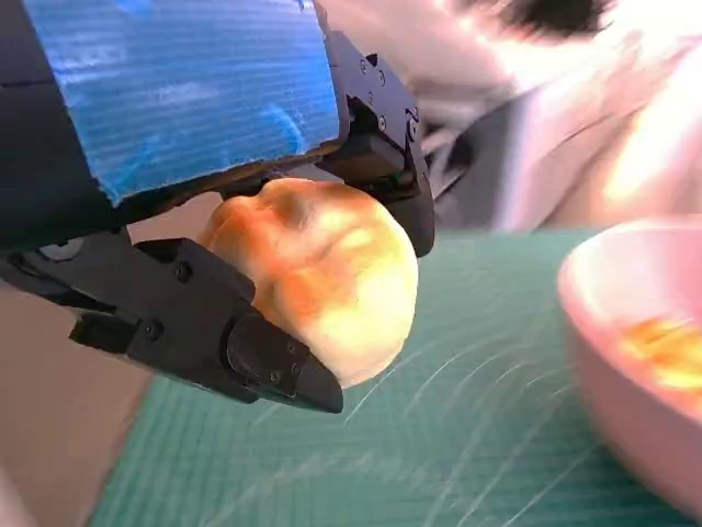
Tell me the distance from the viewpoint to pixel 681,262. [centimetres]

Its depth is about 28 cm.

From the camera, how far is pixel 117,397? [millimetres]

Close to 284 mm.

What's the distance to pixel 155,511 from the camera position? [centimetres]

The camera is 22 cm from pixel 155,511.

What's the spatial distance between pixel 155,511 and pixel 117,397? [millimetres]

About 92 mm, straight-line.

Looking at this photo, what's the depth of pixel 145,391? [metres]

The depth is 0.29 m.

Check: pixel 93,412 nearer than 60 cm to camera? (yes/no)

Yes.

